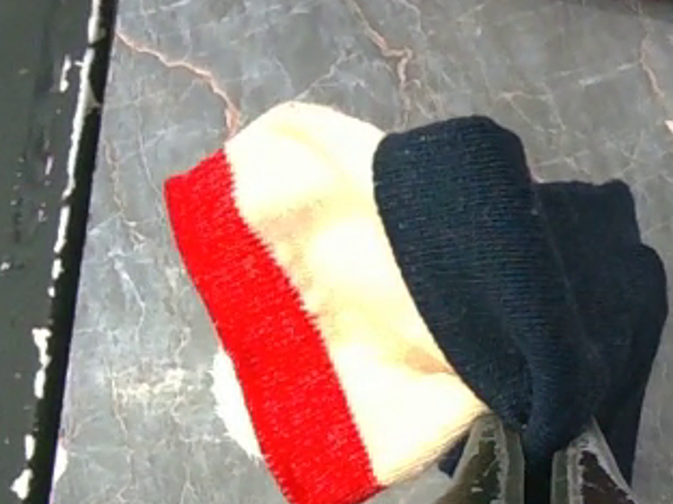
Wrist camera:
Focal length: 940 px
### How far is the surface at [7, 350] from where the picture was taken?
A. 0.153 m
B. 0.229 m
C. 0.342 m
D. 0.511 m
C. 0.342 m

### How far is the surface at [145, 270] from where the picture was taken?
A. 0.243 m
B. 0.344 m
B. 0.344 m

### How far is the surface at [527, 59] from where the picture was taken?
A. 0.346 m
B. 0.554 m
A. 0.346 m

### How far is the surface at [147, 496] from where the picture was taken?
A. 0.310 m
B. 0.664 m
A. 0.310 m

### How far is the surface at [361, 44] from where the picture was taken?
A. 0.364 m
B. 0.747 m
A. 0.364 m

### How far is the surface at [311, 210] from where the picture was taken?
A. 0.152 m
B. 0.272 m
A. 0.152 m

